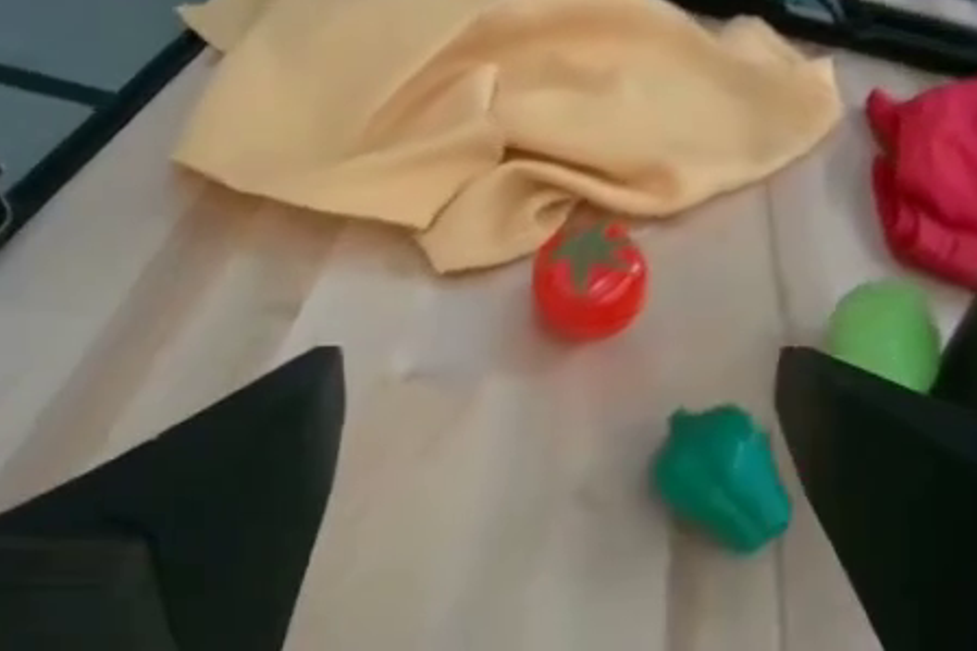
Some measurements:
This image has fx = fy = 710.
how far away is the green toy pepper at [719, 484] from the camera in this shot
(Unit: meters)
0.264 m
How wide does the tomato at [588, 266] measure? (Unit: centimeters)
5.0 cm
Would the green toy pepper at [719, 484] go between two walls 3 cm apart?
no
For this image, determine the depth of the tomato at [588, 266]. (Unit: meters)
0.318 m
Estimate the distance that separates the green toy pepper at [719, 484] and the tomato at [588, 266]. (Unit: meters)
0.106 m
